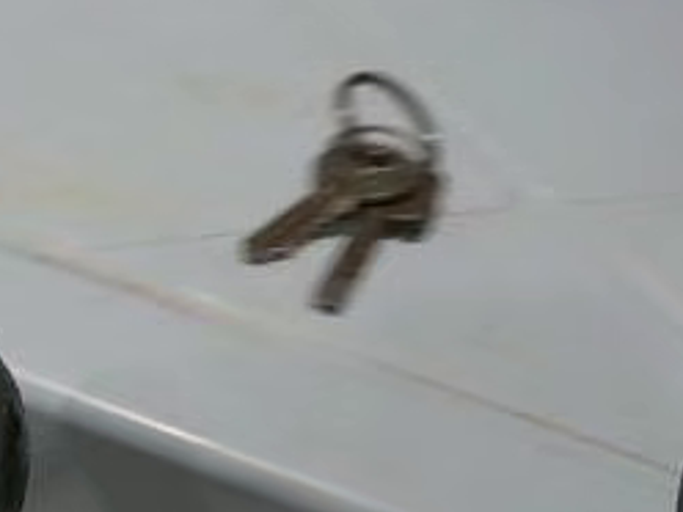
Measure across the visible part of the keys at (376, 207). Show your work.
Physical size ≈ 2.6 cm
Endpoints: (313, 169), (423, 236)
Apparent size = √((423 − 313)² + (236 − 169)²) = 129 px
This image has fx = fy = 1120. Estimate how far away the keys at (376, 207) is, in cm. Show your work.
Distance from the camera = focal length × physical size ÷ apparent size = 1120 × 2.6 ÷ 129 = 22.6 cm
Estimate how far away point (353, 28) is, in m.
0.28
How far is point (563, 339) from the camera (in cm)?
20.9
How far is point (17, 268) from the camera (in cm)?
18.6
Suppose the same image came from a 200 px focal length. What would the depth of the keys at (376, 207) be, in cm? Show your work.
Distance from the camera = focal length × physical size ÷ apparent size = 200 × 2.6 ÷ 129 = 4.0 cm
